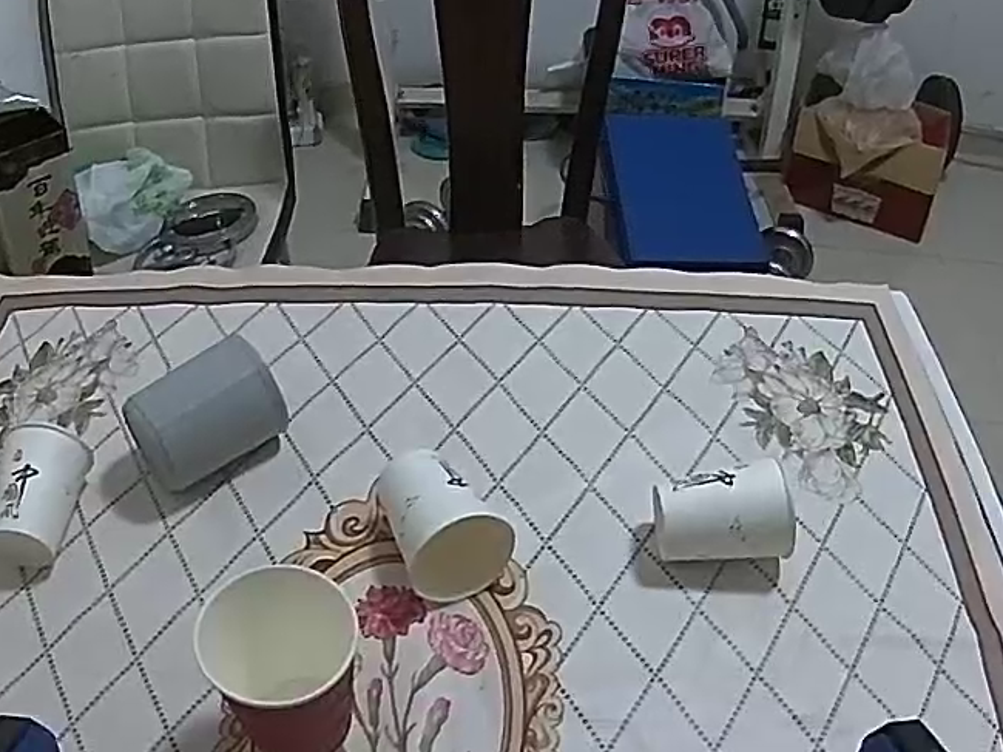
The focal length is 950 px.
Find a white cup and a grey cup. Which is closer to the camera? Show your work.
White cup: pixel (445, 522), depth ≈ 59.8 cm
Grey cup: pixel (206, 414), depth ≈ 67.2 cm
Comparison: 59.8 < 67.2
Closer: white cup
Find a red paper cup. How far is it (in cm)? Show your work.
Position in the image: (283, 653)
Endpoints: (199, 667), (354, 667)
Apparent size = 354 - 199 = 155 px
Physical size ≈ 8.5 cm
Depth = focal length * physical size / apparent size = 950 * 8.5 / 155 = 52.1 cm
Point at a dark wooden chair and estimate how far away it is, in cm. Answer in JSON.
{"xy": [483, 71], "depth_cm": 133.5}
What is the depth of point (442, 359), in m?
0.806
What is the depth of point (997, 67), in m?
2.356
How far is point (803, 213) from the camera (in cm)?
226.1
